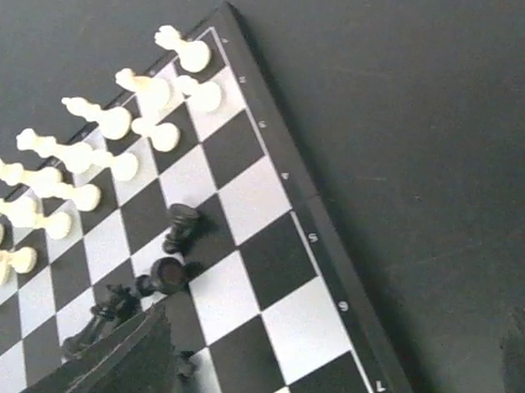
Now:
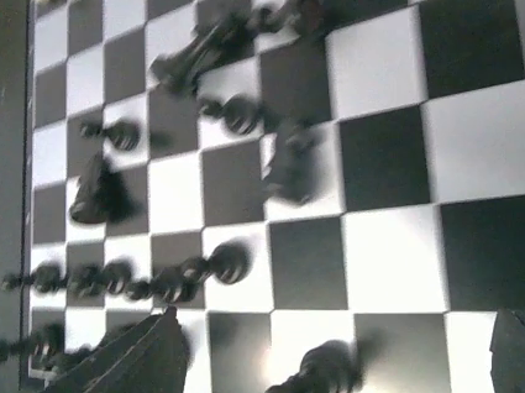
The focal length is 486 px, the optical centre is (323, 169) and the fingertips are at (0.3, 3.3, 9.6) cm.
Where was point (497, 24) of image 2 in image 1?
[290, 246]
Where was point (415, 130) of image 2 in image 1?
[261, 334]
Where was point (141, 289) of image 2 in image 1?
out of view
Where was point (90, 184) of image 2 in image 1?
out of view
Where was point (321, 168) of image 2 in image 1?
[204, 387]
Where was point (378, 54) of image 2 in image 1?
[224, 289]
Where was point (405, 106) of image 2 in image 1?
[250, 320]
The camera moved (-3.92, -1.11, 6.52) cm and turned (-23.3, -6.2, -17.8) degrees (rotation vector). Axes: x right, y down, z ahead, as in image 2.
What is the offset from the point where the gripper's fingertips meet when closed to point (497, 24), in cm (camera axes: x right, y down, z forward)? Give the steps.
Match in image 1: (290, 246)
Lens distortion: small
Without the rotation = (290, 246) rotated by (23.3, 6.2, 17.8) degrees = (351, 42)
Parallax in x = 351 - 497 = -146 px
Pixels from centre = 351 - 323 = 28 px
Depth = (focal length * move right - pixels from centre * move ahead) / parallax = (486 * (-3.92) - 28 * 6.52) / (-146) = (-1905.12 - 182.56) / (-146) = -2087.68 / (-146) = 14.3 cm
Right of the camera = (x - centre x) * depth / focal length = (497 - 323) * 14.3 / 486 = 5.1 cm
Down from the camera = (y - centre y) * depth / focal length = (24 - 169) * 14.3 / 486 = -4.3 cm
From the fingertips = (right, down, depth) - fingertips = (5.1, -4.3, 14.3) - (0.3, 3.3, 9.6) = (4.8, -7.6, 4.7) cm
Between the fingers? no
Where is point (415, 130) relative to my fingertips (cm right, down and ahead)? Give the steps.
Match in image 1: (261, 334)
Lens distortion: small
Without the rotation = (261, 334) rotated by (23.3, 6.2, 17.8) degrees = (300, 115)
Parallax in x = 300 - 415 = -115 px
Pixels from centre = 300 - 323 = -23 px
Depth = (focal length * move right - pixels from centre * move ahead) / parallax = (486 * (-3.92) - (-23) * 6.52) / (-115) = (-1905.12 - (-149.96)) / (-115) = -1755.16 / (-115) = 15.3 cm
Right of the camera = (x - centre x) * depth / focal length = (415 - 323) * 15.3 / 486 = 2.9 cm
Down from the camera = (y - centre y) * depth / focal length = (130 - 169) * 15.3 / 486 = -1.2 cm
From the fingertips = (right, down, depth) - fingertips = (2.9, -1.2, 15.3) - (0.3, 3.3, 9.6) = (2.6, -4.5, 5.7) cm
Between the fingers? no
